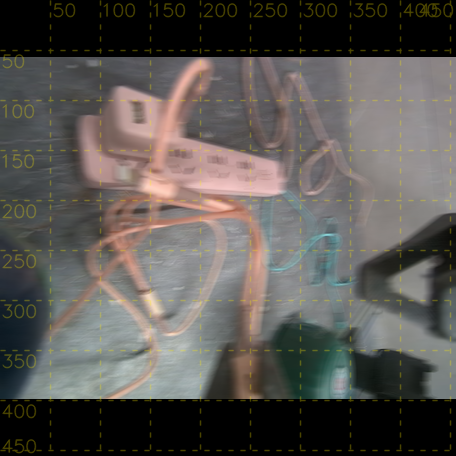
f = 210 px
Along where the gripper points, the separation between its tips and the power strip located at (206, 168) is 0.154 m.
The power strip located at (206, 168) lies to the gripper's left.
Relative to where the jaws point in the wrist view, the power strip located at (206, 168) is 0.051 m up.
